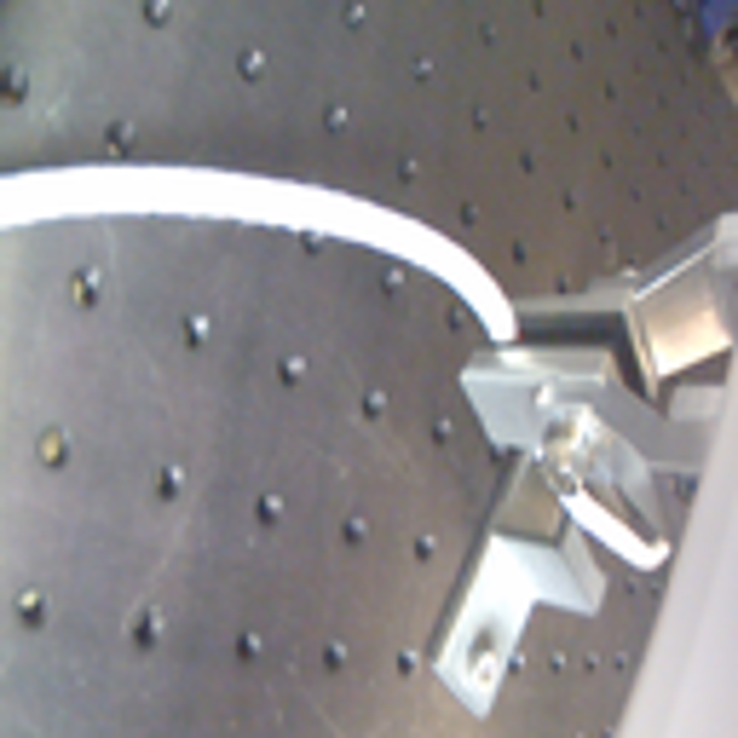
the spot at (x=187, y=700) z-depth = 12.5 cm.
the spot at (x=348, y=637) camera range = 15.2 cm.
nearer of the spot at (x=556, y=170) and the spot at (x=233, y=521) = The spot at (x=233, y=521).
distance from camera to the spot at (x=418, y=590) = 16.6 cm.
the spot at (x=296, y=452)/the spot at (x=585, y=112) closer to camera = The spot at (x=296, y=452).
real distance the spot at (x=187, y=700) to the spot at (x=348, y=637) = 4.4 cm.
